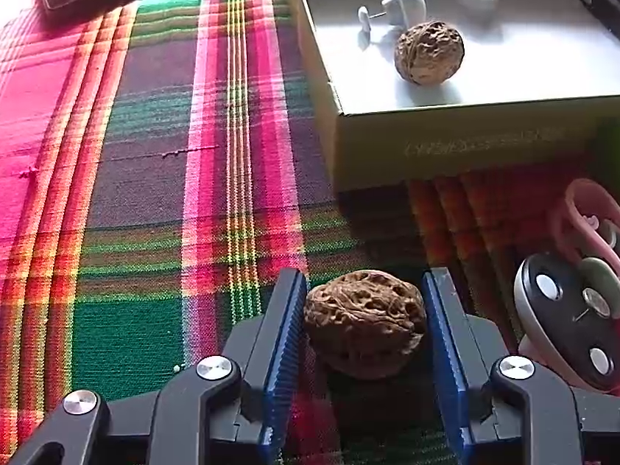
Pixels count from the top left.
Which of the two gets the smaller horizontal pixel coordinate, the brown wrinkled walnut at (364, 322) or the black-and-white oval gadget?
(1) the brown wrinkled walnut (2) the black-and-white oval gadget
(1)
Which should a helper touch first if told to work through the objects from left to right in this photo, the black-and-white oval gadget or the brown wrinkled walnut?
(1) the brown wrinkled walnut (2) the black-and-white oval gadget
(1)
